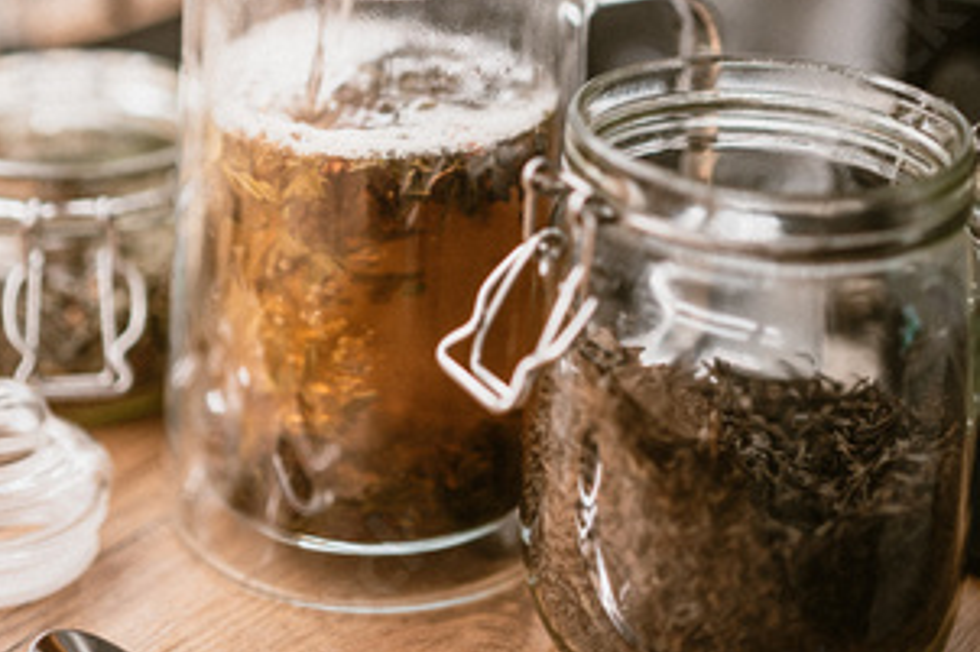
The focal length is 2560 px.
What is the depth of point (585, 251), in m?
0.489
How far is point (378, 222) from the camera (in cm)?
51.5
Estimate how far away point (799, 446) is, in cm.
47.2
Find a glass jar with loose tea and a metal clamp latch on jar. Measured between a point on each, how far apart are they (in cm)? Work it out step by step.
Glass jar with loose tea: pixel (40, 228), depth ≈ 59.5 cm
Metal clamp latch on jar: pixel (546, 267), depth ≈ 49.9 cm
Gap in the image plane ≈ 11.3 cm
Depth gap = 59.5 − 49.9 = 9.6 cm
Straight-line distance = √(gap in the image plane² + depth gap²) = √(11.3² + 9.6²) = 14.8 cm
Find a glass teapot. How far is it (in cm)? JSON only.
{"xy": [365, 173], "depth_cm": 51.2}
